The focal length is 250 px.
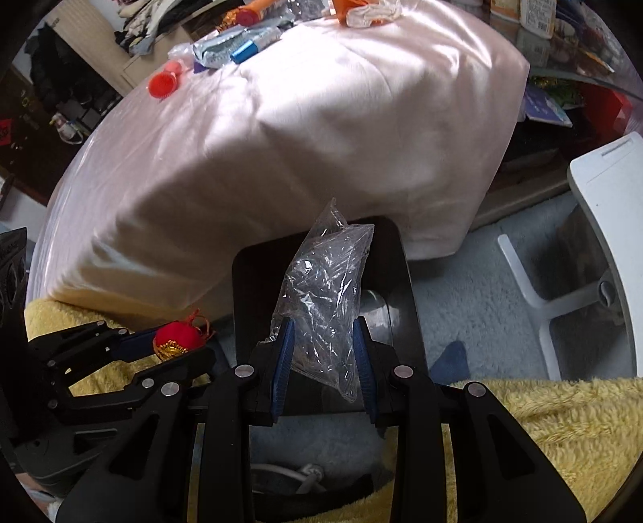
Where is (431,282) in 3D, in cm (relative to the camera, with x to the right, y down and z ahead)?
(21.4, 3.4, 44.3)

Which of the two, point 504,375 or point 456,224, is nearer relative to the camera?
point 456,224

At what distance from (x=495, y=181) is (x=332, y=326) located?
481mm

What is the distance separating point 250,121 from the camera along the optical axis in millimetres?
129

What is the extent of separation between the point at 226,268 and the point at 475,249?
1.499ft

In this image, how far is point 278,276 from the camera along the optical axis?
269 millimetres

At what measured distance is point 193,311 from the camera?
331mm

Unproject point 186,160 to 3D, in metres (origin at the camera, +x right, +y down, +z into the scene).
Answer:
(-0.089, -0.069, 0.136)

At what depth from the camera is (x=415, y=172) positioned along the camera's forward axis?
0.185m

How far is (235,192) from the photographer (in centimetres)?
17.1

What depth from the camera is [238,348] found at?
258 mm

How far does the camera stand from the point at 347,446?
38.6 centimetres

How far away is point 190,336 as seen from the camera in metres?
0.136

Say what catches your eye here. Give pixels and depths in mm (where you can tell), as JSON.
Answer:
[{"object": "black bin", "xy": [402, 282], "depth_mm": 232}, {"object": "clear plastic bag", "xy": [322, 298]}, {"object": "white stool", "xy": [603, 209]}]

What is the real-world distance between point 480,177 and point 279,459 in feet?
1.947

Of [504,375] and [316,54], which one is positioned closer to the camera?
[316,54]

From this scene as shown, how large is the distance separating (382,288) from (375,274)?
15 mm

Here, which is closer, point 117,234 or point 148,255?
point 117,234
